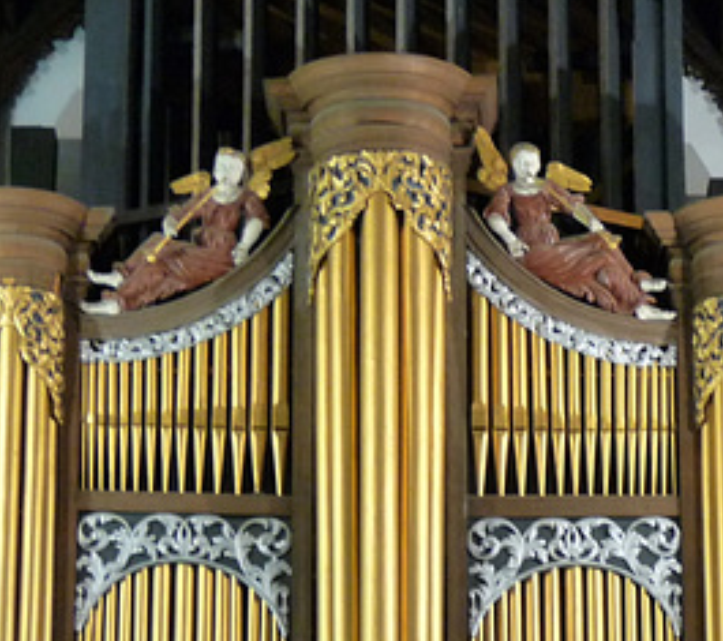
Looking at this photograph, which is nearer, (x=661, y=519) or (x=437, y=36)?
(x=661, y=519)

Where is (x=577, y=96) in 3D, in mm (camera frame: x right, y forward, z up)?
(909, 17725, 944)

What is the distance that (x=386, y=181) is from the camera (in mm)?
15699

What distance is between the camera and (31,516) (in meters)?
15.4

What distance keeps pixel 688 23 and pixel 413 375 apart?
14.6 feet

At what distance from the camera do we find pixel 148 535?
1546 cm

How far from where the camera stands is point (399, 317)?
1549 cm

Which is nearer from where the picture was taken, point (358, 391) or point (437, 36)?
point (358, 391)

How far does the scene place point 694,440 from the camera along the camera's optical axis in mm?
15638

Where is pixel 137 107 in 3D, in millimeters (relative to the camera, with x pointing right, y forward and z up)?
(-924, 17350, 879)

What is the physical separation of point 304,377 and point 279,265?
1.62ft

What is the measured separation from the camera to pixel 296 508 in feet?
50.6

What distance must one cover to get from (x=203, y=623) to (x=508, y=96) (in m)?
3.07

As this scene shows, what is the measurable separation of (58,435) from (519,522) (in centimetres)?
174

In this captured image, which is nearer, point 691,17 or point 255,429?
point 255,429

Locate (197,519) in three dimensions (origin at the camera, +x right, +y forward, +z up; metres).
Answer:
(-0.60, 15.49, -0.73)

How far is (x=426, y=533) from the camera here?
1521 centimetres

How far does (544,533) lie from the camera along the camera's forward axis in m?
15.5

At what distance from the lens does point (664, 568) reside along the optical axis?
15431 mm

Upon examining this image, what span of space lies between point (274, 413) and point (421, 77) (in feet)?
4.52

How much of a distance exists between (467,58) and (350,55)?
5.97 feet
